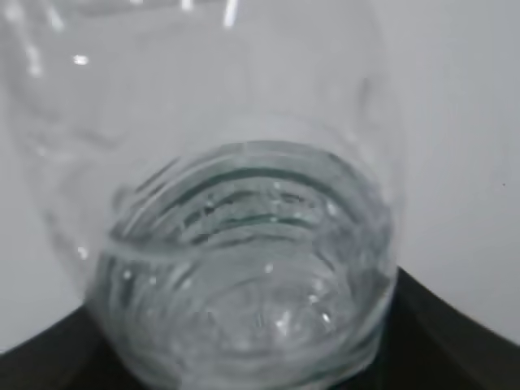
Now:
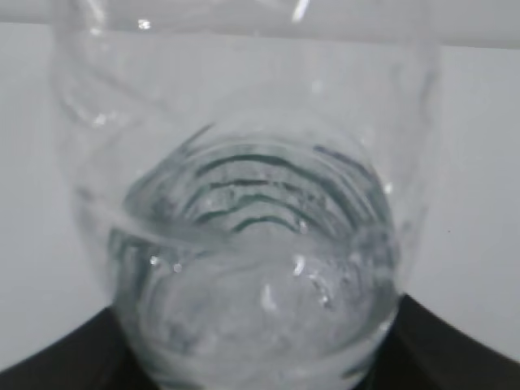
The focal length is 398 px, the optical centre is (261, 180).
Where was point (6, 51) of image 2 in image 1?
out of view
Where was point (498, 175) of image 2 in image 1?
out of view
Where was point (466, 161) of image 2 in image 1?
out of view
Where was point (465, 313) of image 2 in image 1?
out of view
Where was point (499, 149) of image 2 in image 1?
out of view
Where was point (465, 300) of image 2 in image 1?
out of view
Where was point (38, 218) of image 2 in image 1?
[12, 234]
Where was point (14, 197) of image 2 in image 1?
out of view
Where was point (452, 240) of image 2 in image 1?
out of view
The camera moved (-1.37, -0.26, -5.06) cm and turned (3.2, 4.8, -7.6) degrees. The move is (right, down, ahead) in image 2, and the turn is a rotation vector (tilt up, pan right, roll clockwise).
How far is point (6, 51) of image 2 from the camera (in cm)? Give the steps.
Match in image 1: out of view, so can't triangulate
Depth ≈ 41.4 cm
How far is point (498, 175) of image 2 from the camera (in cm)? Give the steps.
Match in image 1: out of view, so can't triangulate
Depth ≈ 25.6 cm
